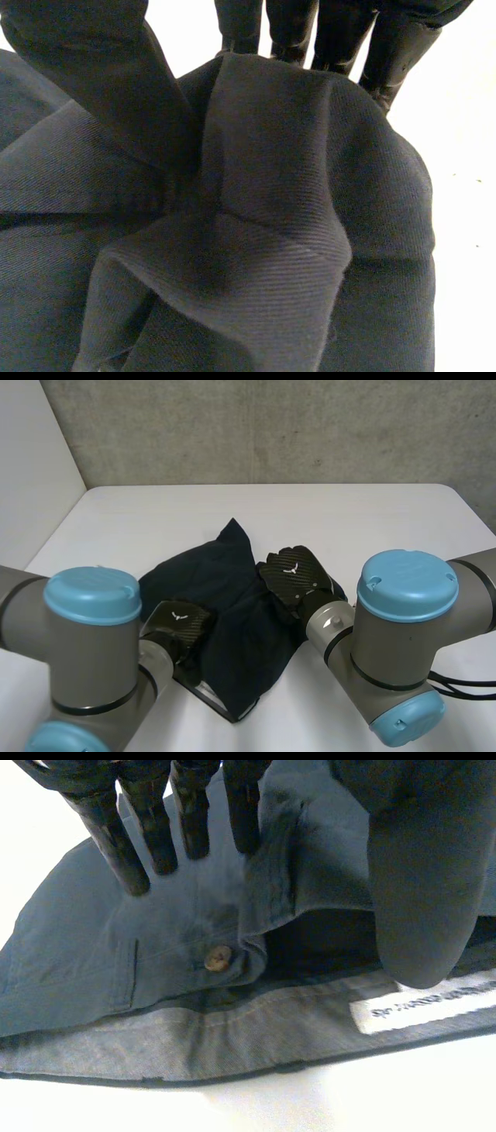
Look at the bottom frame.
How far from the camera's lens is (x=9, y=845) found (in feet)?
1.902

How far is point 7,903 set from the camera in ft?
1.674

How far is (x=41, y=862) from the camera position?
1.920 feet

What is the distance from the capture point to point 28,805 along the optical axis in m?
0.572

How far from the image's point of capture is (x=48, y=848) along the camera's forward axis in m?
0.616

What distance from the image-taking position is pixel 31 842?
1.955 ft
